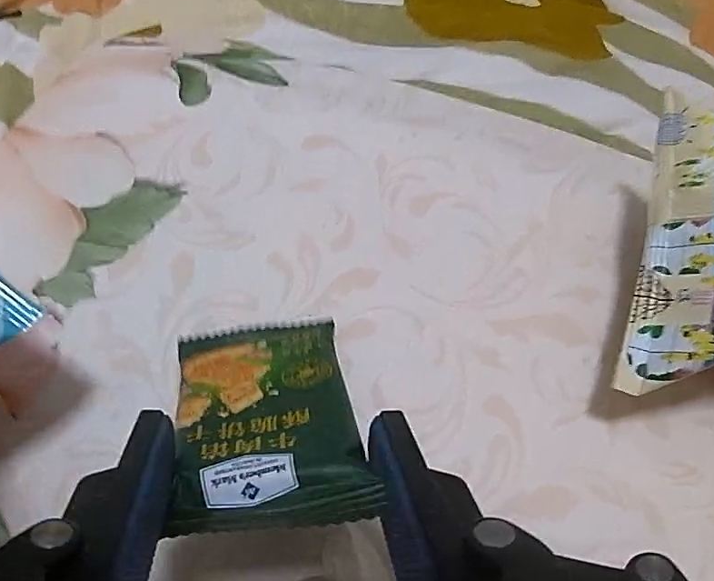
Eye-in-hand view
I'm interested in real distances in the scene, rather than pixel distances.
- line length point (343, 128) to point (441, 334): 10.2 centimetres
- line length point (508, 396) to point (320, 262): 8.1 centimetres
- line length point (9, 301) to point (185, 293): 7.3 centimetres
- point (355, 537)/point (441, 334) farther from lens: point (441, 334)
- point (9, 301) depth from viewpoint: 12.0 centimetres
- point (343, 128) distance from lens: 23.5 centimetres
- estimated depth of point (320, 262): 19.9 centimetres
